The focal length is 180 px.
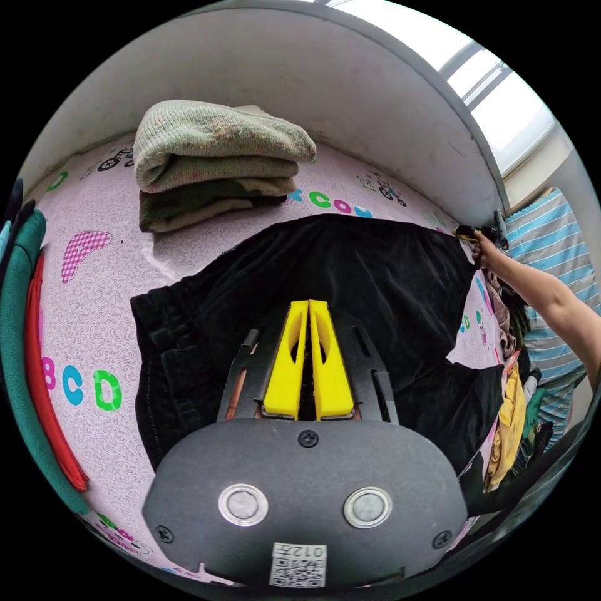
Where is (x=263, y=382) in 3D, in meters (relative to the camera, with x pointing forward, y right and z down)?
(0.069, -0.017, 0.033)

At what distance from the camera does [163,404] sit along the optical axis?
0.09m

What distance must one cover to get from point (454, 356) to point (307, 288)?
365mm

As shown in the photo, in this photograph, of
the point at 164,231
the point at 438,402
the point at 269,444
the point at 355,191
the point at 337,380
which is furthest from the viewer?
the point at 355,191

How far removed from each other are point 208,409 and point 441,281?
47.6cm

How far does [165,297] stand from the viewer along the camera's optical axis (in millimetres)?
114

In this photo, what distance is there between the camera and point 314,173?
322 mm

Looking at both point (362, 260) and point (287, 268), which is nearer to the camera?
point (287, 268)

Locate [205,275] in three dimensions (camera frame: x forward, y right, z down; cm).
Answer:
(13.8, -8.6, -2.5)

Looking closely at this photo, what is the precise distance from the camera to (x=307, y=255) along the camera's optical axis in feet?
0.66

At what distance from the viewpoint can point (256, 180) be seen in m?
0.18

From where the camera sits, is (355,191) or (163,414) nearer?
(163,414)

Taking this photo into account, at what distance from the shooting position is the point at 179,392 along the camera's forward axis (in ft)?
0.32

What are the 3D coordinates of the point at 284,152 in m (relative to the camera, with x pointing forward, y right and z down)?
(0.157, -0.022, -0.174)

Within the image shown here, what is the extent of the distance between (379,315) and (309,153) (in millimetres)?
232

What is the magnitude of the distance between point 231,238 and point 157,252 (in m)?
0.09

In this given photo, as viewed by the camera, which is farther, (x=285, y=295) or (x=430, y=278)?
(x=430, y=278)

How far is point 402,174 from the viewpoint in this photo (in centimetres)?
54.4

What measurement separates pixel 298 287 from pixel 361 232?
0.16 metres

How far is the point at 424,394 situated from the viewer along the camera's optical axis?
0.671ft

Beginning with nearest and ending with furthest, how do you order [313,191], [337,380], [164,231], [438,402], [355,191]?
[337,380]
[164,231]
[438,402]
[313,191]
[355,191]

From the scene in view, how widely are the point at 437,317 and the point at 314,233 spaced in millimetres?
274

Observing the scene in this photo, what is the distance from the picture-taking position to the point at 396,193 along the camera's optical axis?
1.560ft
